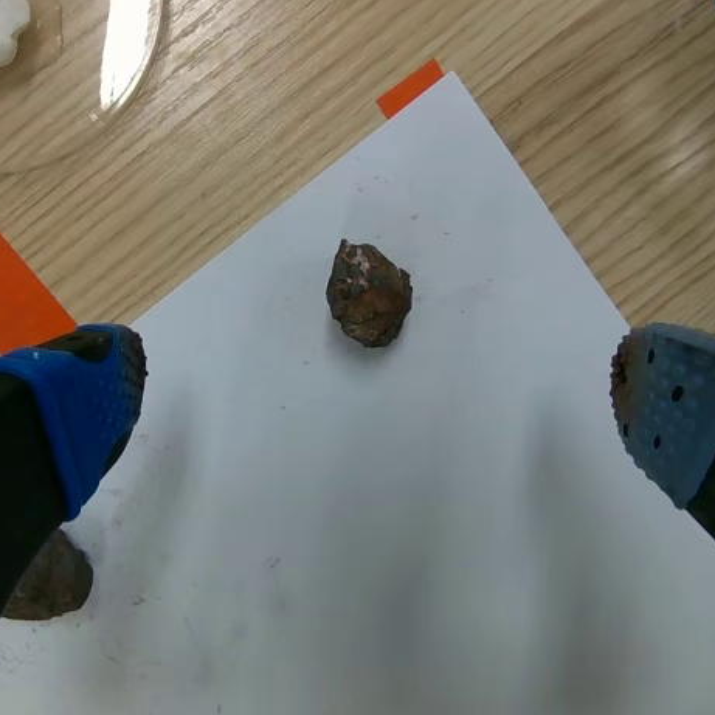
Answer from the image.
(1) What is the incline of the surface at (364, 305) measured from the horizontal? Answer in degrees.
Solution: 10
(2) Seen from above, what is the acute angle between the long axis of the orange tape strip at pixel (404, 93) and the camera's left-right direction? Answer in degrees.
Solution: 37
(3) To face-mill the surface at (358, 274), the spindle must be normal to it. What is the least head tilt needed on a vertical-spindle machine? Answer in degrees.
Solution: 29
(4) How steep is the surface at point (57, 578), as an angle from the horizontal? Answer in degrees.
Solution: 55
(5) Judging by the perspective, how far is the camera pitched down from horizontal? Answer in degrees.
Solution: 79
